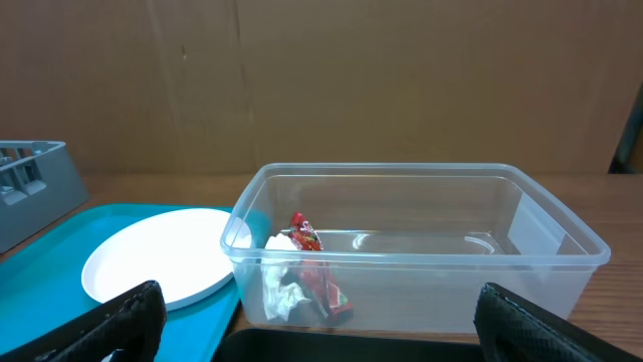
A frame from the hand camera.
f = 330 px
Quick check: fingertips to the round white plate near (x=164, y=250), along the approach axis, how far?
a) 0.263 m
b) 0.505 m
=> a) 0.263 m
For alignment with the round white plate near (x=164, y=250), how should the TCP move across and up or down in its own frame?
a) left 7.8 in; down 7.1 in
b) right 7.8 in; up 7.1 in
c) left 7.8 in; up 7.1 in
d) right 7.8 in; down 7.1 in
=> a) left 7.8 in; down 7.1 in
